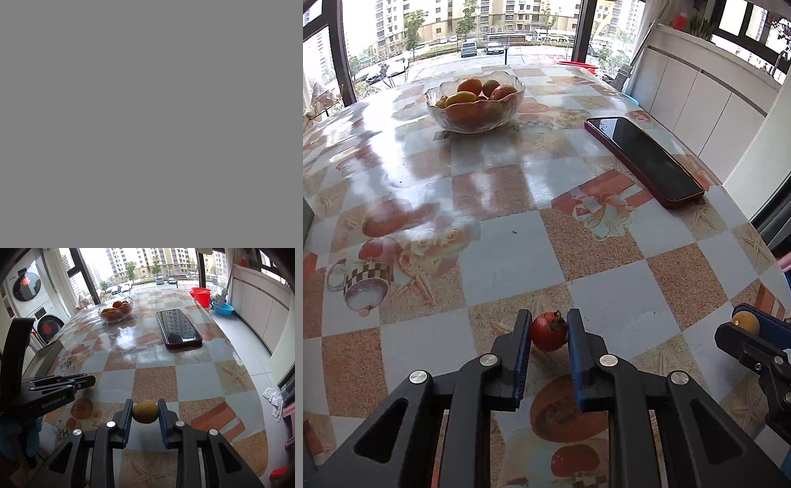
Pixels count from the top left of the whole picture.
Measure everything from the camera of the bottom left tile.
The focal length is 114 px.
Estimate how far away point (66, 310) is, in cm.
148.7
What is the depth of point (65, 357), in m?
0.28
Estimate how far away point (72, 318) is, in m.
0.59
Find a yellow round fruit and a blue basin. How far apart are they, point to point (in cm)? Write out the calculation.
Yellow round fruit: at (145, 411), depth ≈ 10.1 cm
Blue basin: at (222, 308), depth ≈ 119.8 cm
Difference across the image ≈ 156.9 cm
Depth difference = 119.8 - 10.1 = 109.7 cm
Straight-line distance = sqrt(difference across the image^2 + depth difference^2) = sqrt(156.9^2 + 109.7^2) = 191.4 cm
